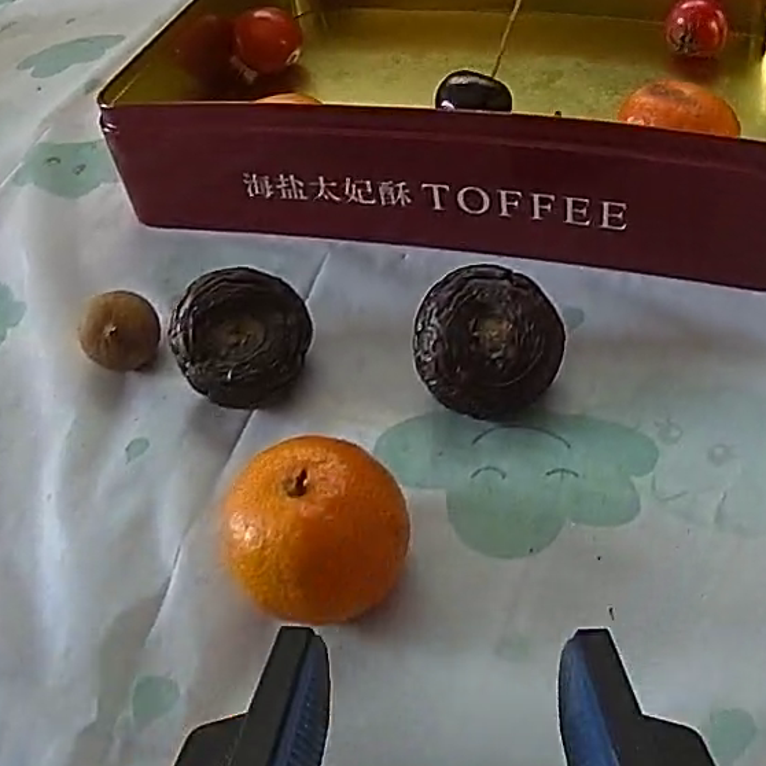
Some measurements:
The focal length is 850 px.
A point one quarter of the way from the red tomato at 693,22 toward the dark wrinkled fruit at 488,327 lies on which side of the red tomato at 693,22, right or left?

left

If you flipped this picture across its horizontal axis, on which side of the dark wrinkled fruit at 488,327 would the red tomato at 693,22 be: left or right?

right

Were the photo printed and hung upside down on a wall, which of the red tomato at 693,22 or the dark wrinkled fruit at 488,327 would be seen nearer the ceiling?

the dark wrinkled fruit

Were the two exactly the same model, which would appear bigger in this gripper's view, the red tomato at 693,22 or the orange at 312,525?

the orange

